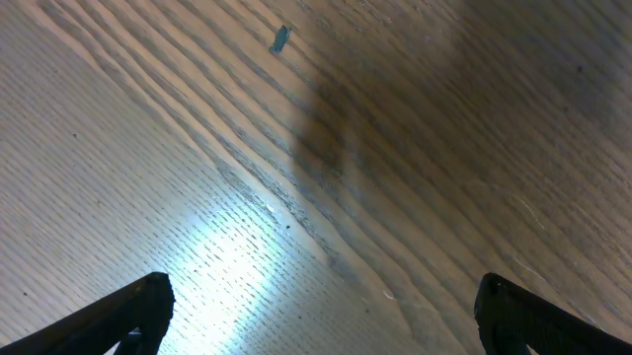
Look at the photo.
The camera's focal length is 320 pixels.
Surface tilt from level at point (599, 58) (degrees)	0
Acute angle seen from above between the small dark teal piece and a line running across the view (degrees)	61
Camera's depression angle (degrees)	82
